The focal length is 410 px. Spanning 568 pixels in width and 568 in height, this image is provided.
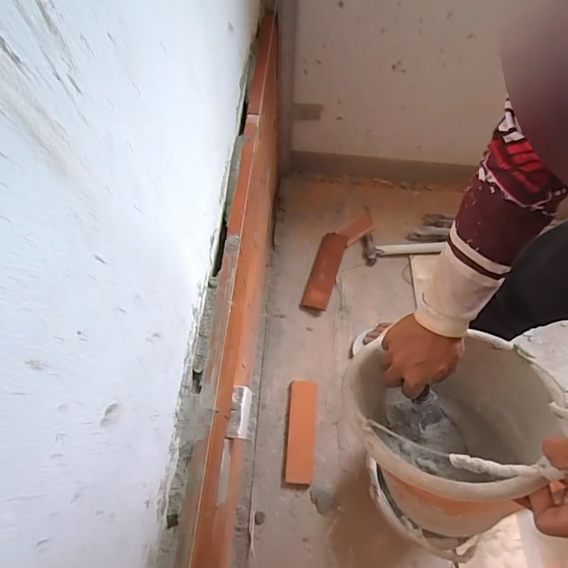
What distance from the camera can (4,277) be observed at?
0.561 ft

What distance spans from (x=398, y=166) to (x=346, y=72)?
1.299 feet

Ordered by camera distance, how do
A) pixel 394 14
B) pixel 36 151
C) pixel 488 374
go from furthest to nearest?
pixel 394 14
pixel 488 374
pixel 36 151

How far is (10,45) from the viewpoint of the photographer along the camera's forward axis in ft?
0.525

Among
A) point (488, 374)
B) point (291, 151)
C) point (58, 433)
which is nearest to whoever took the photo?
point (58, 433)

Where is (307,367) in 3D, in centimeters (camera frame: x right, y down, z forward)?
(5.9, 21.4, 106.1)

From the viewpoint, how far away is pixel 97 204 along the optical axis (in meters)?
0.241

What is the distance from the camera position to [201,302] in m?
0.536

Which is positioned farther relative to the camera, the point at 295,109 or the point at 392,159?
the point at 392,159

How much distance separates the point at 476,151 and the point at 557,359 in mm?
604

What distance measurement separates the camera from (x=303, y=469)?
0.971 meters

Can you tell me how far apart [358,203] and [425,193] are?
0.205 meters

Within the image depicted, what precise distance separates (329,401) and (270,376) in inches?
6.31

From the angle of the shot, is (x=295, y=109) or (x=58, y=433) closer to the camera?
(x=58, y=433)

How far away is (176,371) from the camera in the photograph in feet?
1.517

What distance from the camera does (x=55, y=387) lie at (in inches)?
8.56

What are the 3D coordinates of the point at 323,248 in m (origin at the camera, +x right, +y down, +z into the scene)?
(0.113, -0.103, 1.185)

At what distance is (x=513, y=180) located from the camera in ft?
1.298

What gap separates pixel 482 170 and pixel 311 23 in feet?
1.807

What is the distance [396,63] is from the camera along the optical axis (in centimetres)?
90.3

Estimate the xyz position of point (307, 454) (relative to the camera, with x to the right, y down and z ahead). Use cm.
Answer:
(5.7, 40.6, 98.5)

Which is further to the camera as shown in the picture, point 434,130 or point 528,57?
point 434,130

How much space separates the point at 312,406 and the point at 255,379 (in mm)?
160
